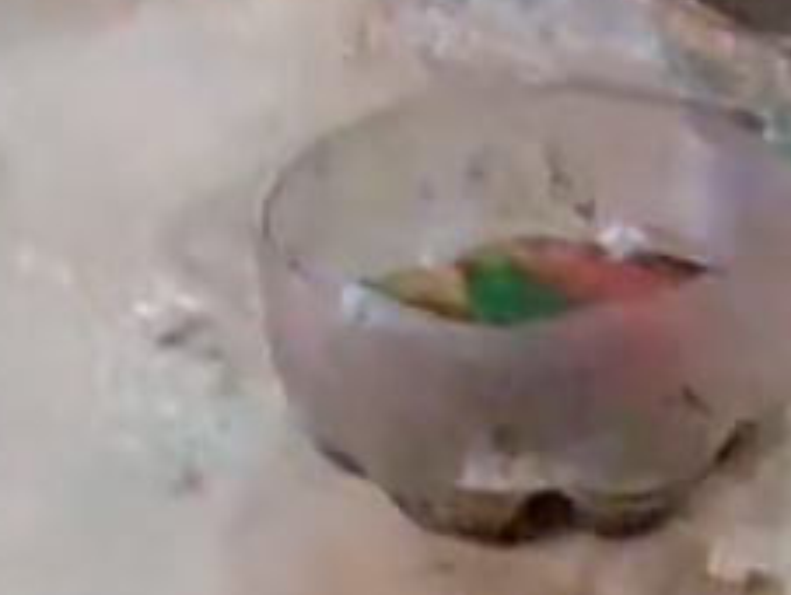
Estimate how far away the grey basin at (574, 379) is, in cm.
95.9
